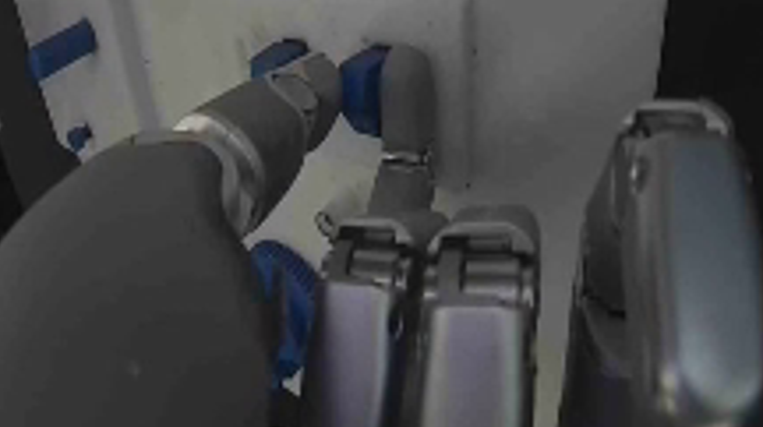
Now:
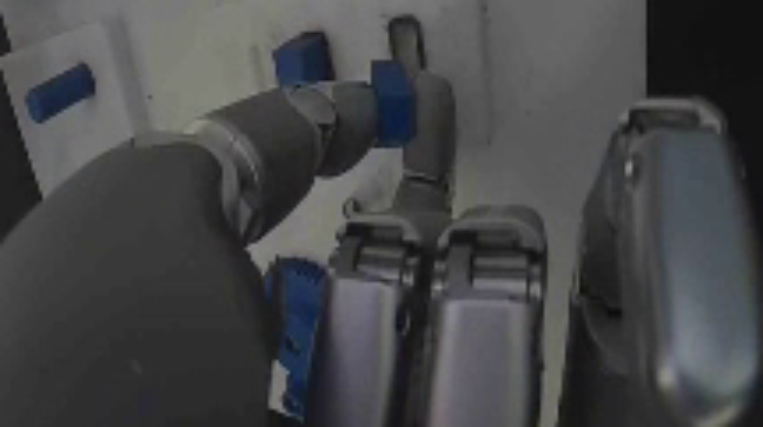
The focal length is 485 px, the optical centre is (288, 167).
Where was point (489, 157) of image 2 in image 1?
[466, 197]
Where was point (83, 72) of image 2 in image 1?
[86, 29]
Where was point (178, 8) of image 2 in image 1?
out of view
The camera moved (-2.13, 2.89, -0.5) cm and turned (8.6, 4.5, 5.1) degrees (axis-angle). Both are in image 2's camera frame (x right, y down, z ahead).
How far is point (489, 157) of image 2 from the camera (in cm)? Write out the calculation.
Match in image 1: (466, 197)
Lens distortion: too large to triangulate
Depth by eye ≈ 15.9 cm
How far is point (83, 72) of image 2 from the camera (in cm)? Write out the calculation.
Match in image 1: (86, 29)
Lens distortion: too large to triangulate
Depth by eye ≈ 24.7 cm
